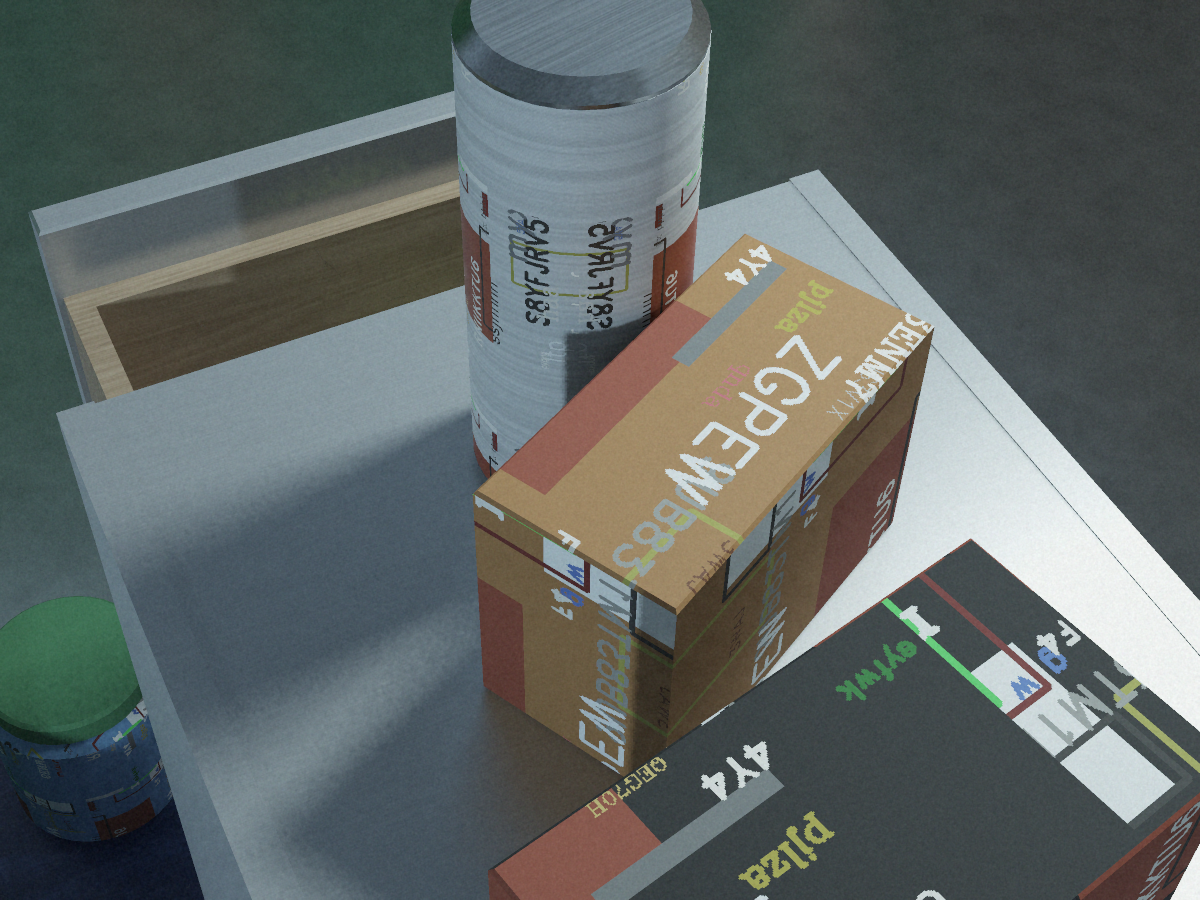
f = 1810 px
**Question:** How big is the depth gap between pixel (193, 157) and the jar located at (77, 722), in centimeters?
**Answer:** 185.8 cm

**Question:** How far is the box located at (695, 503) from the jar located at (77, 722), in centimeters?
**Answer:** 56.0 cm

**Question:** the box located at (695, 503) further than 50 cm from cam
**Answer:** no

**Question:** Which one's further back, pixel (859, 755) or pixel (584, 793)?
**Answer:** pixel (584, 793)

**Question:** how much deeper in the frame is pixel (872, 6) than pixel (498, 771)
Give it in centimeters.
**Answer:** 258.6 cm

